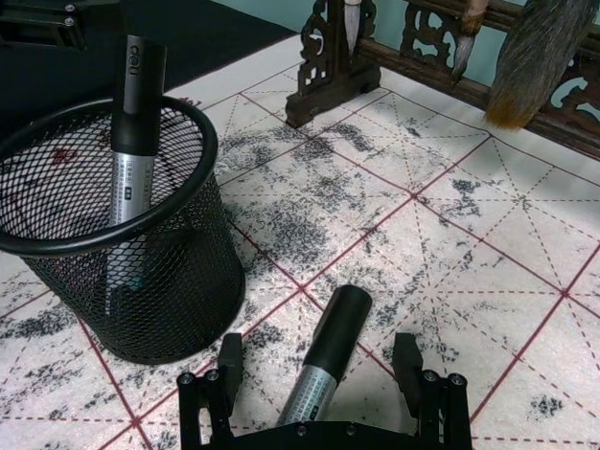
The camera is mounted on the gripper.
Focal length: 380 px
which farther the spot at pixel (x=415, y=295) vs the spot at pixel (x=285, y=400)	The spot at pixel (x=415, y=295).
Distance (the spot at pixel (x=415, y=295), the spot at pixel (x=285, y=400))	8.8 centimetres.
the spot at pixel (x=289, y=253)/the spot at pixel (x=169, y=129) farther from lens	The spot at pixel (x=289, y=253).
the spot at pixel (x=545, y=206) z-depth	24.3 centimetres.
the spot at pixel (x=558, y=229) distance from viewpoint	23.1 centimetres.
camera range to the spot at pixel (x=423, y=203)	25.0 centimetres.
